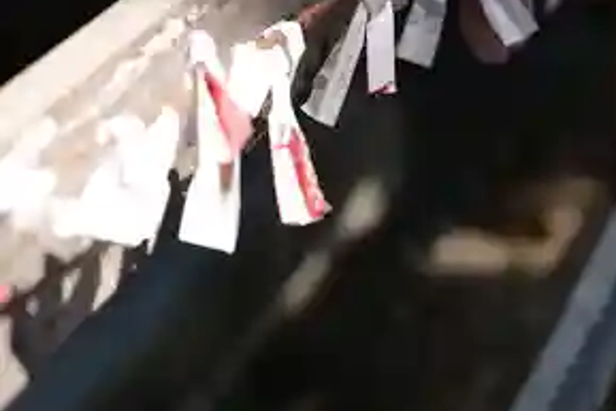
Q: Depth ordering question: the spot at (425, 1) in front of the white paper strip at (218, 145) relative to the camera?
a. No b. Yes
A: a
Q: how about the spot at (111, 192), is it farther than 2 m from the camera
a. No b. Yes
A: a
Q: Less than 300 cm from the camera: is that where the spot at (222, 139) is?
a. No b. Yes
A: b
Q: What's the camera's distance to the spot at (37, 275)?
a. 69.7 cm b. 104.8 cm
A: b
